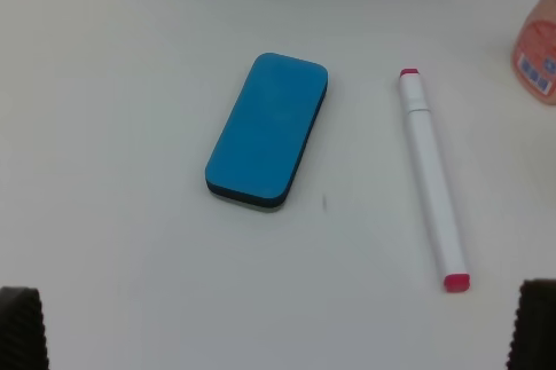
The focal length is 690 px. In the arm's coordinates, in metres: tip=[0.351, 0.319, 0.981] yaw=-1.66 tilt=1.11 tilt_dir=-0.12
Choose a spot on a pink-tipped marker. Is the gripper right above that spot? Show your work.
Pink-tipped marker: pixel (433, 178)
Spot straight below the gripper: below the image
Offset right in the image ≈ 0.110 m
Offset up in the image ≈ 0.185 m
Image right, in the arm's axes = (cos(yaw), sin(yaw)) = (cos(-1.66), sin(-1.66)) = (-0.089, -0.996)
Image up, in the arm's axes = (-sin(yaw), cos(yaw)) = (0.996, -0.089)
Move = offset right · image right + offset up · image up = 0.110 · (-0.089, -0.996) + 0.185 · (0.996, -0.089) = (0.174, -0.126) m
Goal = tip + move = (0.351, 0.319) + (0.174, -0.126) = (0.525, 0.193) m
Length of the move = √(0.174² + (-0.126)²) = 0.215 m
Lined up (within 0.02 m)? 0.215 ≥ 0.02, so no
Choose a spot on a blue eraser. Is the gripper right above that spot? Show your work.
Blue eraser: pixel (267, 130)
Spot straight below the gripper: below the image
Offset right in the image ≈ 0.014 m
Offset up in the image ≈ 0.214 m
Image right, in the arm's axes = (cos(yaw), sin(yaw)) = (cos(-1.66), sin(-1.66)) = (-0.089, -0.996)
Image up, in the arm's axes = (-sin(yaw), cos(yaw)) = (0.996, -0.089)
Move = offset right · image right + offset up · image up = 0.014 · (-0.089, -0.996) + 0.214 · (0.996, -0.089) = (0.212, -0.033) m
Goal = tip + move = (0.351, 0.319) + (0.212, -0.033) = (0.563, 0.286) m
Length of the move = √(0.212² + (-0.033)²) = 0.215 m
Lined up (within 0.02 m)? 0.215 ≥ 0.02, so no
